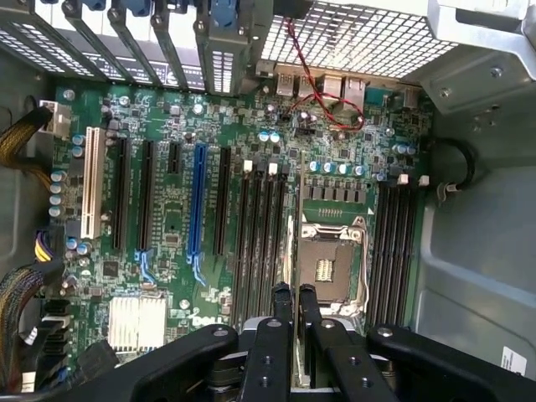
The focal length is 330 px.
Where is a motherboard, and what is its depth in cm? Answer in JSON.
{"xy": [185, 193], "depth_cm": 27.4}
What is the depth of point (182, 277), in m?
0.28
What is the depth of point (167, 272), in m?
0.28
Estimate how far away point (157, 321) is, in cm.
27.0
